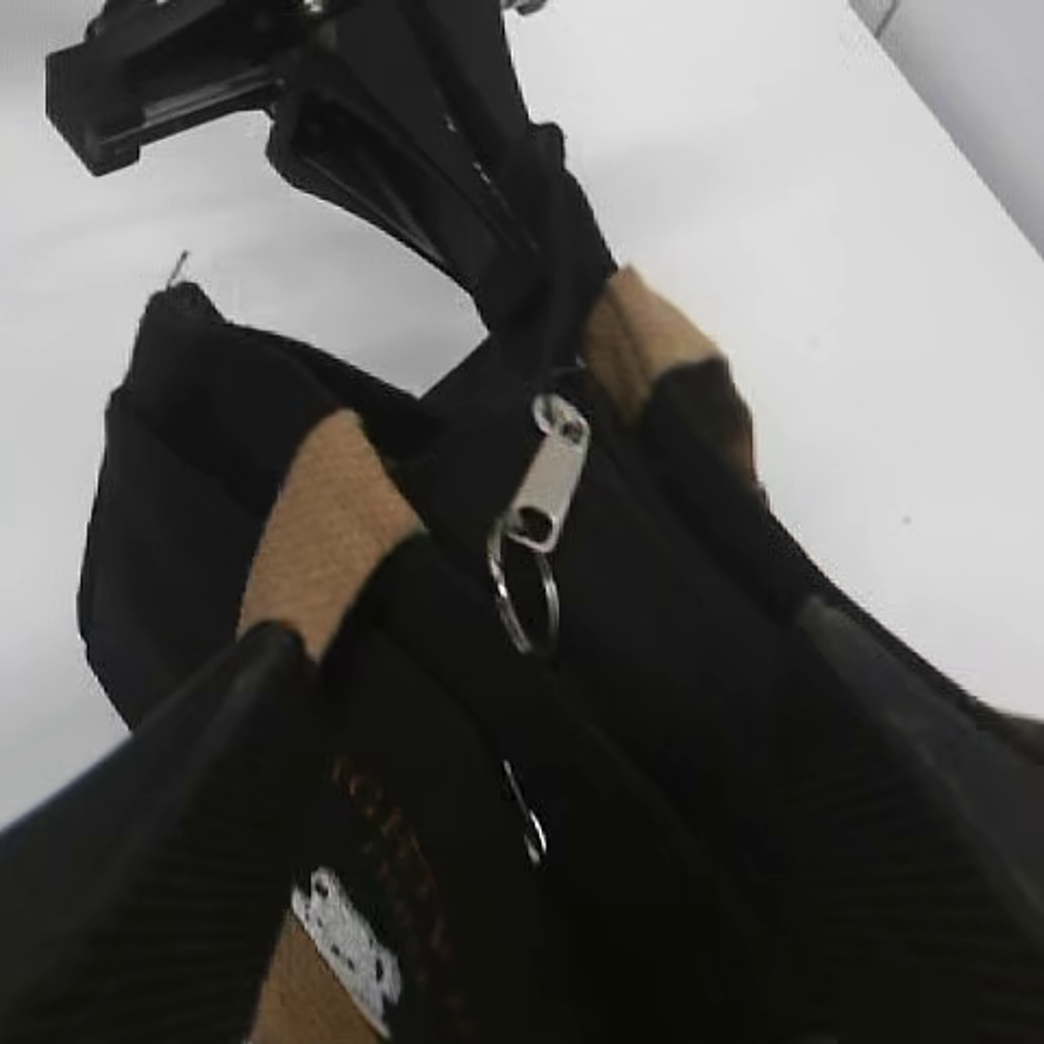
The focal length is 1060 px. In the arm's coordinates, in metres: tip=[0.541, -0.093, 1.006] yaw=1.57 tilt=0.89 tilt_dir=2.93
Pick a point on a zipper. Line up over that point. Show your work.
Zipper: at (540, 494)
Spot straight below the gripper: (430, 819)
Offset right in the image: about 0.011 m
Offset up in the image: about 0.048 m
Image right, in the arm's axes = (cos(yaw), sin(yaw)) = (cos(1.57), sin(1.57)) = (0.001, 1.000)
Image up, in the arm's axes = (-sin(yaw), cos(yaw)) = (-1.000, 0.001)
Move = offset right * image right + offset up * image up = 0.011 * (0.001, 1.000) + 0.048 * (-1.000, 0.001) = (-0.048, 0.011) m
Target = tip + move = (0.541, -0.093) + (-0.048, 0.011) = (0.493, -0.082) m
Distance to move = sqrt((-0.048)^2 + 0.011^2) = 0.049 m
Already lined up (within 0.02 m)? 0.049 >= 0.02, so no
